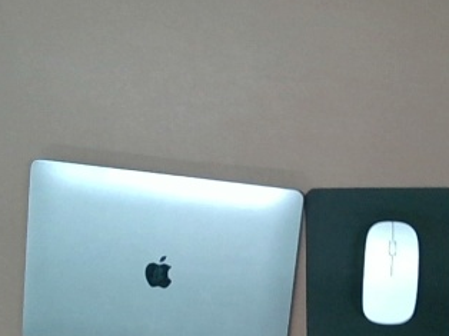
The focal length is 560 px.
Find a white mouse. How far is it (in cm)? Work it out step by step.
Location: (391, 252)
Edge pixels: (388, 324), (393, 220)
Apparent size = √((393 − 388)² + (324 − 220)²) = 104 px
Physical size ≈ 11.4 cm
Distance from the camera = focal length × physical size ÷ apparent size = 560 × 11.4 ÷ 104 = 61.4 cm
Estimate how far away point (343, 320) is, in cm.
62.5
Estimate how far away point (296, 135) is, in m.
0.604
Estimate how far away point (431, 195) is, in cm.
60.5
